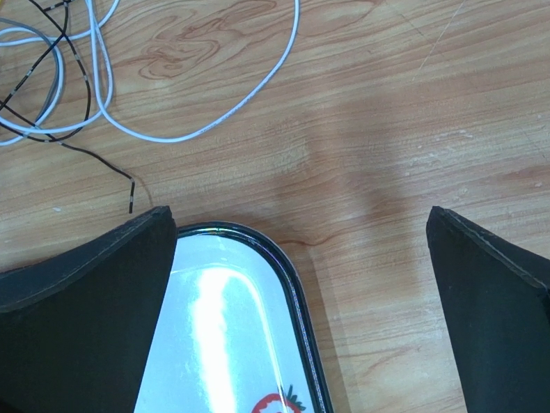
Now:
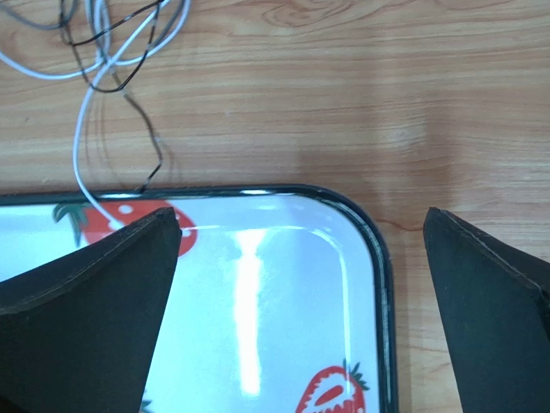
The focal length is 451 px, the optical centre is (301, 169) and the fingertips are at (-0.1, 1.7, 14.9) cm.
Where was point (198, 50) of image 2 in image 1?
[82, 116]
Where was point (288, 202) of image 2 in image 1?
[194, 244]
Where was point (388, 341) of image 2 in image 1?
[312, 357]
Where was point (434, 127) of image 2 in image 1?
[316, 145]
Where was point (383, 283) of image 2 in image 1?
[297, 302]
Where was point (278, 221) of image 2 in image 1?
[187, 264]
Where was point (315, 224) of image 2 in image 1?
[221, 260]
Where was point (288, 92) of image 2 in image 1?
[176, 139]
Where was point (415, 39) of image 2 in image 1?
[282, 68]
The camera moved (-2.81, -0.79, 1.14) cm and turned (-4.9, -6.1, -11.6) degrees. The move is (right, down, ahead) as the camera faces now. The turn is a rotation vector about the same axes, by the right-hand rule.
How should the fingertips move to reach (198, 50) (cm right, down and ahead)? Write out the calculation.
Same point in image 1: (82, 116)
Lens distortion: small
With the camera's turn undone = (82, 116) rotated by (4.9, 6.1, 11.6) degrees = (153, 42)
Shift in x = 153 - 198 = -45 px
Pixels from centre = 153 - 301 = -148 px
Depth = (focal length * move right - pixels from centre * move ahead) / shift = (451 * (-2.81) - (-148) * 1.14) / (-45) = (-1267.31 - (-168.72)) / (-45) = -1098.59 / (-45) = 24.4 cm
Right of the camera = (x - centre x) * depth / focal length = (198 - 301) * 24.4 / 451 = -5.6 cm
Down from the camera = (y - centre y) * depth / focal length = (50 - 169) * 24.4 / 451 = -6.4 cm
From the fingertips = (right, down, depth) - fingertips = (-5.6, -6.4, 24.4) - (-0.1, 1.7, 14.9) = (-5.5, -8.1, 9.5) cm
Between the fingers? no
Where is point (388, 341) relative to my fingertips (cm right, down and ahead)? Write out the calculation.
Same point in image 1: (312, 357)
Lens distortion: small
With the camera's turn undone = (312, 357) rotated by (4.9, 6.1, 11.6) degrees = (326, 317)
Shift in x = 326 - 388 = -62 px
Pixels from centre = 326 - 301 = 25 px
Depth = (focal length * move right - pixels from centre * move ahead) / shift = (451 * (-2.81) - 25 * 1.14) / (-62) = (-1267.31 - 28.5) / (-62) = -1295.81 / (-62) = 20.9 cm
Right of the camera = (x - centre x) * depth / focal length = (388 - 301) * 20.9 / 451 = 4.0 cm
Down from the camera = (y - centre y) * depth / focal length = (341 - 169) * 20.9 / 451 = 8.0 cm
From the fingertips = (right, down, depth) - fingertips = (4.0, 8.0, 20.9) - (-0.1, 1.7, 14.9) = (4.1, 6.3, 6.0) cm
Between the fingers? no
